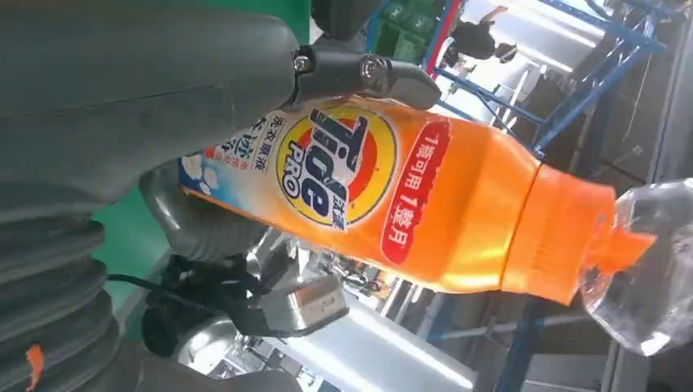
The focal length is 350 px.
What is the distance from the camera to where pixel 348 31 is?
2.637 ft

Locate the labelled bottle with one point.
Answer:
(392, 196)
